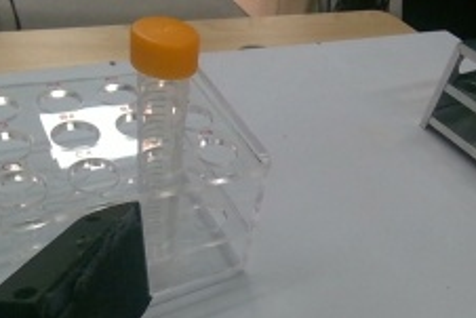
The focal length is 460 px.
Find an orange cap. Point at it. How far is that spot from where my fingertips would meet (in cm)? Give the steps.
Where the fingertips would meet: at (327, 245), depth: about 11.2 cm
Orange cap: at (163, 34), depth: about 13.6 cm
Ahead = object depth - fingertip depth = 13.6 - 11.2 = 2.4 cm
Right of the fingertips: about -4.7 cm
Down from the fingertips: about -6.1 cm
Total distance = sqrt(ahead^2 + right^2 + down^2) = sqrt(2.4^2 + (-4.7)^2 + (-6.1)^2) = 8.1 cm
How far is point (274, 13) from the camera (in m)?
1.97
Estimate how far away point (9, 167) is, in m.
0.15
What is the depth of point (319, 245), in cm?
25.8
